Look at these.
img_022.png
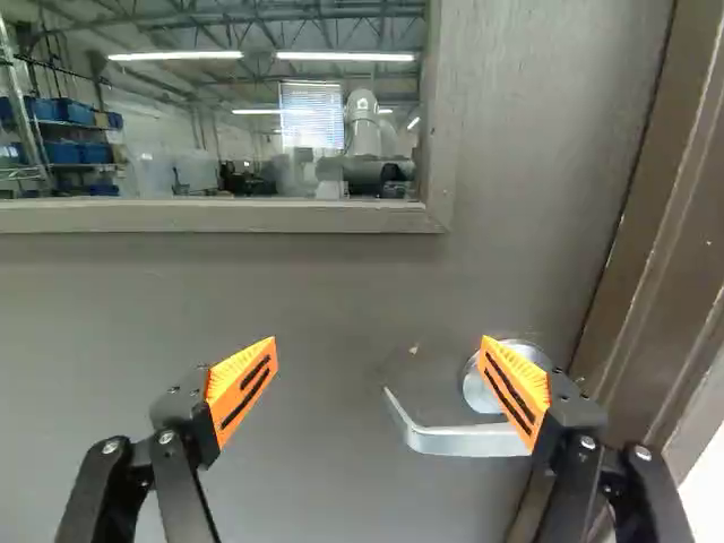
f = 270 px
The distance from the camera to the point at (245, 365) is 6 in.
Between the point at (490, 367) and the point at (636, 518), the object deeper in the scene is the point at (490, 367).
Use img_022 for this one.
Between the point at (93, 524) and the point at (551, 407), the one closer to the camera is the point at (93, 524).
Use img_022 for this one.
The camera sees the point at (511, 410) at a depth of 6 in.
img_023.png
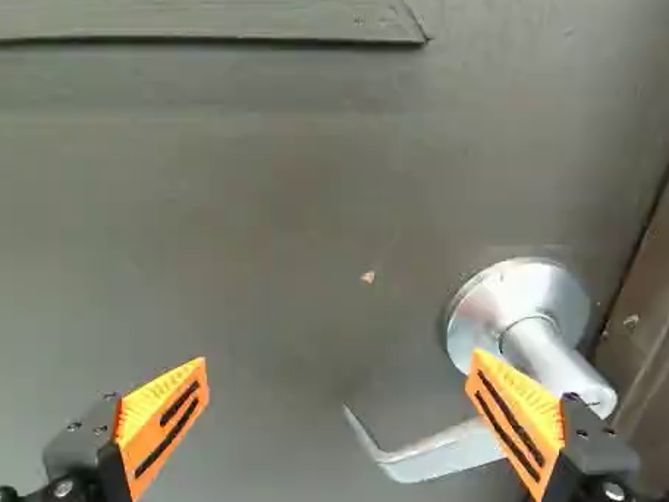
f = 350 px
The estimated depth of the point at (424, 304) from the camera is 9 in.
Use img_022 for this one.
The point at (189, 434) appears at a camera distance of 4 in.
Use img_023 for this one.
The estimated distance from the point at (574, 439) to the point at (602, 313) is 6 in.
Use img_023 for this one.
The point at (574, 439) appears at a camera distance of 4 in.
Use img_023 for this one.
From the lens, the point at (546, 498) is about 4 in away.
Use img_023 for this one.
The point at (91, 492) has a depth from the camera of 4 in.
